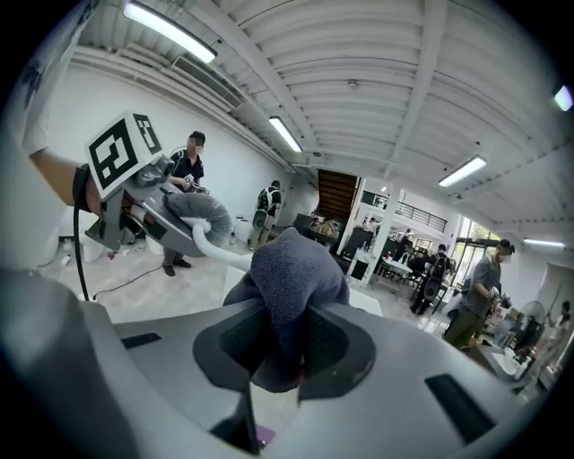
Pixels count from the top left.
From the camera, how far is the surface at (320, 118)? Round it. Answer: Estimated at 6 feet.
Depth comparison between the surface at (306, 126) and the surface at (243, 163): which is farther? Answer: The surface at (243, 163) sits farther back.
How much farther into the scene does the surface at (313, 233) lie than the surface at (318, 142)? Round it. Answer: The surface at (313, 233) sits 3 feet further back.
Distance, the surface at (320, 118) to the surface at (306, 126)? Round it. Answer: Around 1 foot, point to point.
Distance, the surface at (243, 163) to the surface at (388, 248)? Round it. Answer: It's about 14 feet.
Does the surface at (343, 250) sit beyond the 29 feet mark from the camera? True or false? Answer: false
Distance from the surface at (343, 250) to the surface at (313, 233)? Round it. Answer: About 3 feet, straight-line.
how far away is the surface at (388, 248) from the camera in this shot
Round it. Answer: It's roughly 10 feet from the lens.
